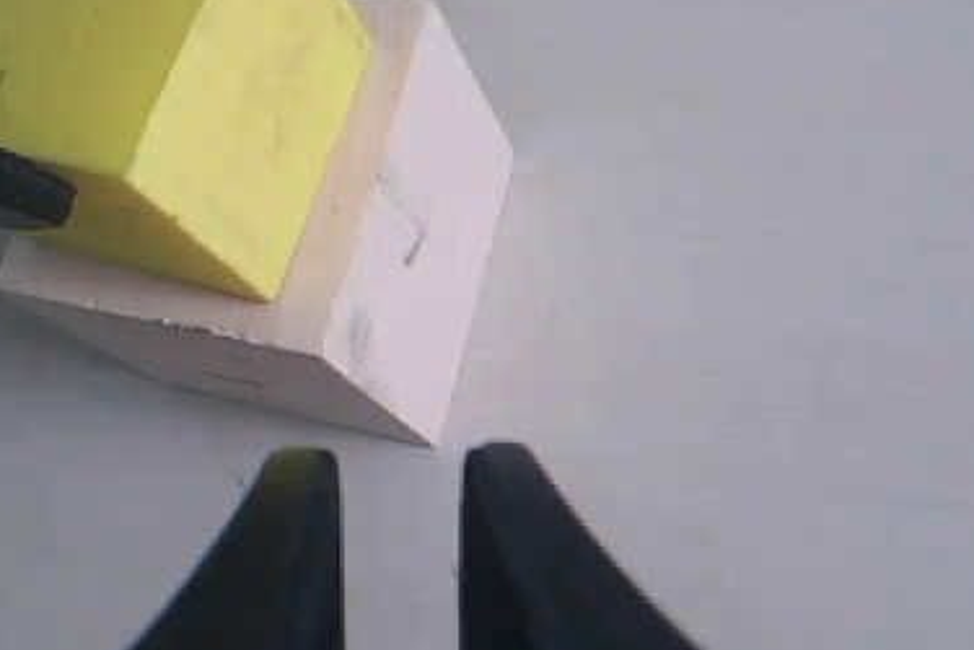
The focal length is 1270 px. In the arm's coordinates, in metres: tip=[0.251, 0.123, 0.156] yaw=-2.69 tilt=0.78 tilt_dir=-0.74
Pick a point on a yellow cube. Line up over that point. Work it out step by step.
Yellow cube: pixel (125, 16)
Where the gripper would land: (659, 620)
Offset right in the image ~ -0.064 m
Offset up in the image ~ 0.090 m
Image right, in the arm's axes = (cos(yaw), sin(yaw)) = (cos(-2.69), sin(-2.69)) = (-0.900, -0.436)
Image up, in the arm's axes = (-sin(yaw), cos(yaw)) = (0.436, -0.900)
Move = offset right * image right + offset up * image up = -0.064 * (-0.900, -0.436) + 0.090 * (0.436, -0.900) = (0.097, -0.053) m
Goal = tip + move = (0.251, 0.123) + (0.097, -0.053) = (0.348, 0.070) m
Distance to move = sqrt(0.097**2 + (-0.053)**2) = 0.111 m
Already lined up (within 0.02 m)? 0.111 >= 0.02, so no
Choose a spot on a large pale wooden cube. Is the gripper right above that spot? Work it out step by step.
Large pale wooden cube: pixel (363, 337)
Where the gripper would land: (659, 620)
Offset right in the image ~ -0.048 m
Offset up in the image ~ 0.052 m
Image right, in the arm's axes = (cos(yaw), sin(yaw)) = (cos(-2.69), sin(-2.69)) = (-0.900, -0.436)
Image up, in the arm's axes = (-sin(yaw), cos(yaw)) = (0.436, -0.900)
Move = offset right * image right + offset up * image up = -0.048 * (-0.900, -0.436) + 0.052 * (0.436, -0.900) = (0.066, -0.026) m
Goal = tip + move = (0.251, 0.123) + (0.066, -0.026) = (0.317, 0.097) m
Distance to move = sqrt(0.066**2 + (-0.026)**2) = 0.071 m
Lined up (within 0.02 m)? 0.071 >= 0.02, so no
